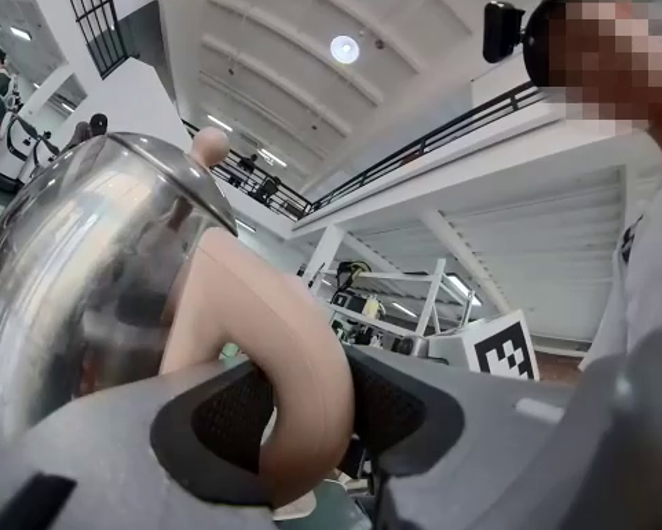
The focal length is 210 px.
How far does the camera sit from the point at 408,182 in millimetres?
2131

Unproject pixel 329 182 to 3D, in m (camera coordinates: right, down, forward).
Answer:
(-0.012, -2.721, 6.545)

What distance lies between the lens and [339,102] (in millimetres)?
4789

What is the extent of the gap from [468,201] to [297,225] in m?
3.933

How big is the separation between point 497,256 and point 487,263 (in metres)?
0.285

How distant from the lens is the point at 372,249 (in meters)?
4.293

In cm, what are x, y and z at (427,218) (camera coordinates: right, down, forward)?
(110.0, -51.6, 225.0)

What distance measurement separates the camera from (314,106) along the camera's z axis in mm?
4900

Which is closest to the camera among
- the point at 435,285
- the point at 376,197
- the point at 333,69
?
the point at 435,285

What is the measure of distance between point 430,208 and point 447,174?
0.437 meters

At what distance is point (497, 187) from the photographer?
4.713 feet

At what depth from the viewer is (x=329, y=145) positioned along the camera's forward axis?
626.4 cm

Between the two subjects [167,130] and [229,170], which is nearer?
[167,130]

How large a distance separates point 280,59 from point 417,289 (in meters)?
6.242

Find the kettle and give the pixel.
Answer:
(72, 271)

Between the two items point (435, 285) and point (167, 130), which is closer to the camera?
point (435, 285)

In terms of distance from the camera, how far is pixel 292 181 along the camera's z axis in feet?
27.183

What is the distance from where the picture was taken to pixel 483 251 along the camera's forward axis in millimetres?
2619
